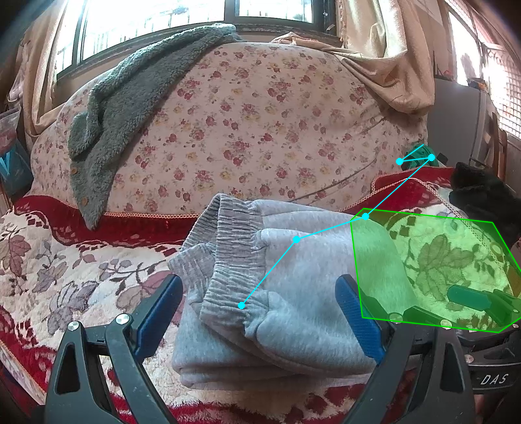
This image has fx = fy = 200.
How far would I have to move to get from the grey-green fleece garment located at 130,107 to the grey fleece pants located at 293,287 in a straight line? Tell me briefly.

~58.7 centimeters

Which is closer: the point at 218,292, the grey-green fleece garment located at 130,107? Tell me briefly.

The point at 218,292, I think.

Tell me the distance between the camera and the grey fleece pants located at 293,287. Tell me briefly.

It's about 17.3 centimeters away.

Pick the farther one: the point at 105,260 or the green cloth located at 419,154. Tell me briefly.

It would be the green cloth located at 419,154.

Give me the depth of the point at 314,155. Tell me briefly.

Somewhere near 51.4 centimeters.

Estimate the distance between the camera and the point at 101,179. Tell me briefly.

41.6 centimeters.

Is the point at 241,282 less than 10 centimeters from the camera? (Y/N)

N

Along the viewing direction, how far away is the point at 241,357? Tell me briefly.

13.6 centimeters or so.

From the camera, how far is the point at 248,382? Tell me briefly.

Estimated at 14.4 centimeters.

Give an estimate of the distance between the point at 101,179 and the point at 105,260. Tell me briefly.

Estimated: 23.9 centimeters.

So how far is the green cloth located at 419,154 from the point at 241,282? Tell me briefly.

Close to 72.3 centimeters.

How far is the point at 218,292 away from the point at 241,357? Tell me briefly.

Just about 6.1 centimeters.

